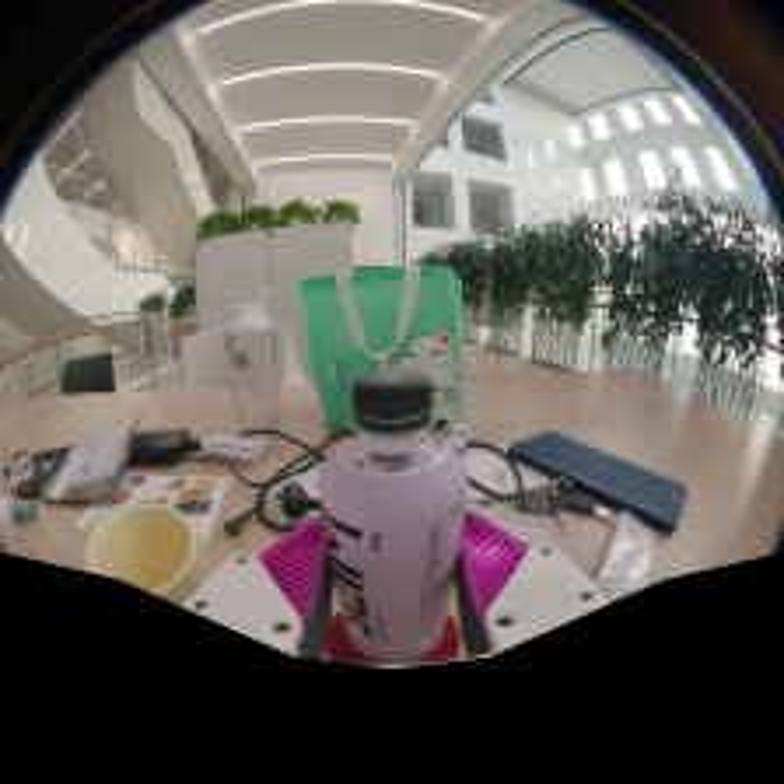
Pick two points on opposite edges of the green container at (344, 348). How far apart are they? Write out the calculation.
Real size ≈ 24.1 cm
Edge pixels: (308, 350), (459, 341)
Apparent size = sqrt((459 - 308)^2 + (350 - 341)^2) = 151 px
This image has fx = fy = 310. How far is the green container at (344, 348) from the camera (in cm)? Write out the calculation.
Distance from the camera = focal length * real size / apparent size = 310 * 24.1 / 151 = 49.5 cm
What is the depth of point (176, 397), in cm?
68.5
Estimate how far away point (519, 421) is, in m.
0.537
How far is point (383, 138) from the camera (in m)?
4.836
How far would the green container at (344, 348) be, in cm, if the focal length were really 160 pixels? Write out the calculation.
Distance from the camera = focal length * real size / apparent size = 160 * 24.1 / 151 = 25.5 cm
